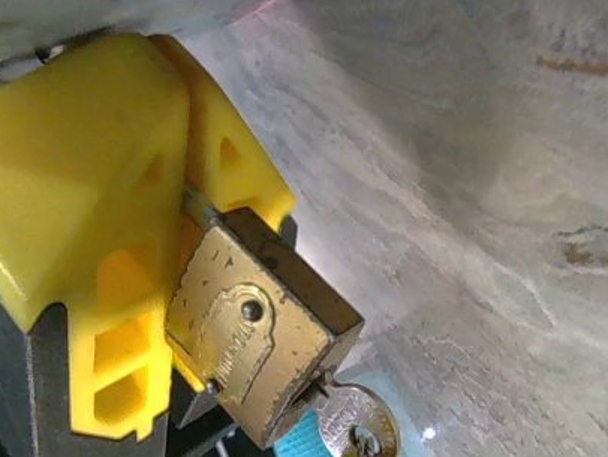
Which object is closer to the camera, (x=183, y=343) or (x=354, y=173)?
(x=183, y=343)

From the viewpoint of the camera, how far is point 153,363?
0.328 feet

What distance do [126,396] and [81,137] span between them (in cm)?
4.6

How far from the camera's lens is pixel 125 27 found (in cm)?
9.5

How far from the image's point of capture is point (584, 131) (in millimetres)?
56

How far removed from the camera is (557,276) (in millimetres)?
70

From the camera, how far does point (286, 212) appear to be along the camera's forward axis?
11.2 centimetres

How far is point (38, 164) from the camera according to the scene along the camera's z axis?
8.1 cm

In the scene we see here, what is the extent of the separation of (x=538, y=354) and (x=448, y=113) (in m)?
0.037

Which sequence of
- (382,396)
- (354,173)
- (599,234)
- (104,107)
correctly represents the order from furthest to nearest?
(382,396)
(354,173)
(104,107)
(599,234)

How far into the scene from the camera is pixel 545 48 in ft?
0.190

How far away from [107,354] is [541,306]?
0.065 m

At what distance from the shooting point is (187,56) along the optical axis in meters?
0.091

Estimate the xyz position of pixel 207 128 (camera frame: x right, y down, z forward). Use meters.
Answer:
(-0.014, -0.015, 0.091)

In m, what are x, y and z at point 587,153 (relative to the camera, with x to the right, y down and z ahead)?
(0.028, -0.008, 0.057)

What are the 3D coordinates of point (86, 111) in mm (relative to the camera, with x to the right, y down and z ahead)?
(-29, -16, 82)

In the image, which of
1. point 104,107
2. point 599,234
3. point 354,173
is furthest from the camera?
point 354,173

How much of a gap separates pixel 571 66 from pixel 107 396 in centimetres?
8.5

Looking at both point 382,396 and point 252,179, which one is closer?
point 252,179

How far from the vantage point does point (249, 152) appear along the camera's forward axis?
98 millimetres

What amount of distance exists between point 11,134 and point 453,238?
6.7 centimetres

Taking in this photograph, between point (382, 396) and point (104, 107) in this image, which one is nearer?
point (104, 107)
